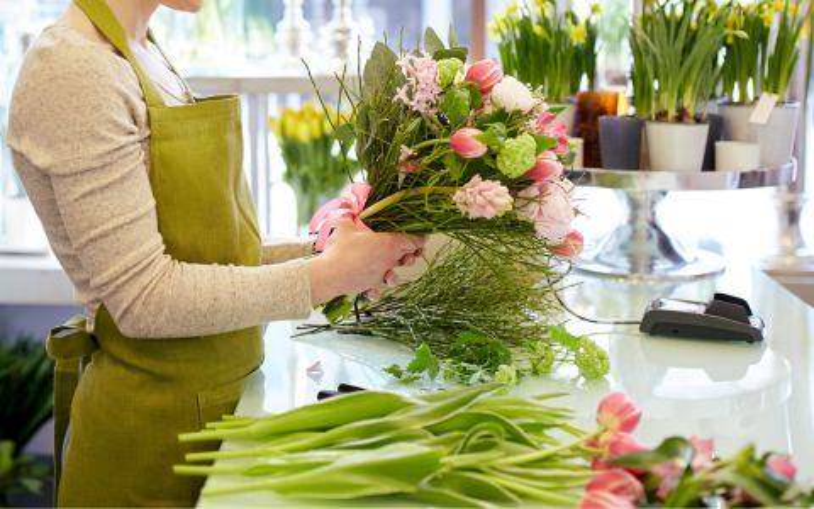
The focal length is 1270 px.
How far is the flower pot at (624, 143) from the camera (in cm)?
228.9
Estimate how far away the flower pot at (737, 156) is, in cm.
228.3
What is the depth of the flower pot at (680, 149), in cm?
226.6
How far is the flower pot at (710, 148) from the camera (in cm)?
236.3
